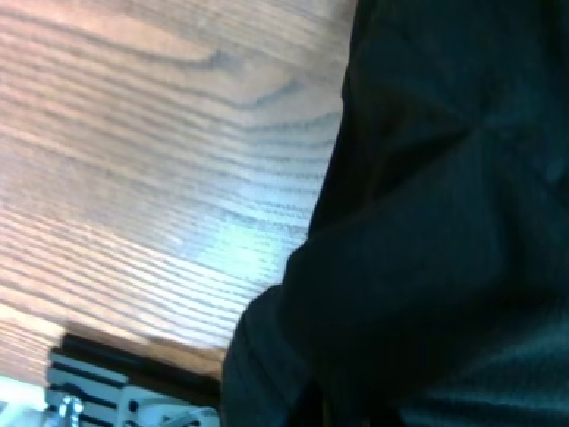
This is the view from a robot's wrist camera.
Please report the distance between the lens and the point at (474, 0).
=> The point at (474, 0) sits about 19.6 cm away.
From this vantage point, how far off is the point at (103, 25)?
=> Roughly 24.3 cm.
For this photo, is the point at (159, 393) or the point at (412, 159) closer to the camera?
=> That would be the point at (412, 159).
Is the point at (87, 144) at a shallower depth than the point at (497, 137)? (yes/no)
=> no
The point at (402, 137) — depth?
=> It's about 20.3 cm away.
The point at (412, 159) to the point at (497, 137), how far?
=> Approximately 3.9 cm.
